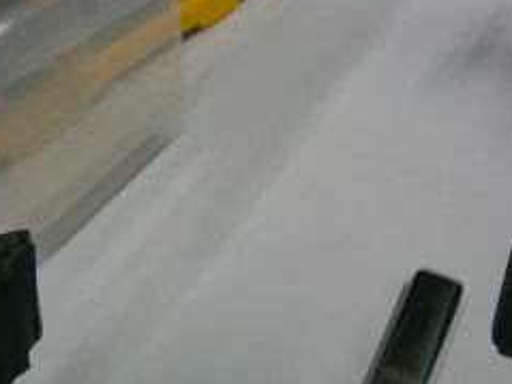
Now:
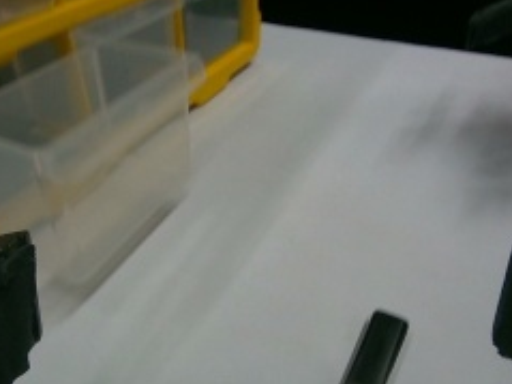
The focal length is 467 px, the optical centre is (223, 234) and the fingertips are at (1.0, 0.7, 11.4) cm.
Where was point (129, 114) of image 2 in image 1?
[90, 4]
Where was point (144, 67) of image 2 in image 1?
out of view
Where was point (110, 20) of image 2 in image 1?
out of view
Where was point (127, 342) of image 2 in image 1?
[102, 305]
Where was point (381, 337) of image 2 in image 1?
[426, 305]
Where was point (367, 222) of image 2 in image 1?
[405, 160]
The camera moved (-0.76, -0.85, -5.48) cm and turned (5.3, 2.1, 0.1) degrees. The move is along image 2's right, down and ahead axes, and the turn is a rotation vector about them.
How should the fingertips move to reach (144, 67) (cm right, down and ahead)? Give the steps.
In image 1: out of view, so can't triangulate
Estimated depth ≈ 27.4 cm
Right of the camera = (x − centre x) × depth / focal length = (144 − 223) × 27.4 / 467 = -4.6 cm
Down from the camera = (y − centre y) × depth / focal length = (67 − 234) × 27.4 / 467 = -9.8 cm
From the fingertips = (right, down, depth) − fingertips = (-4.6, -9.8, 27.4) − (1.0, 0.7, 11.4) = (-5.6, -10.5, 16.0) cm
Would the fingertips close on that exact spot? no
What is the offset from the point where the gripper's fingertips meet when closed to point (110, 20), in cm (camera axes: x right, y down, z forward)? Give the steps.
In image 1: out of view, so can't triangulate
Estimated depth ≈ 31.0 cm
Right of the camera = (x − centre x) × depth / focal length = (110 − 223) × 31.0 / 467 = -7.5 cm
Down from the camera = (y − centre y) × depth / focal length = (20 − 234) × 31.0 / 467 = -14.2 cm
From the fingertips = (right, down, depth) − fingertips = (-7.5, -14.2, 31.0) − (1.0, 0.7, 11.4) = (-8.5, -14.9, 19.6) cm
Would the fingertips close on that exact spot? no
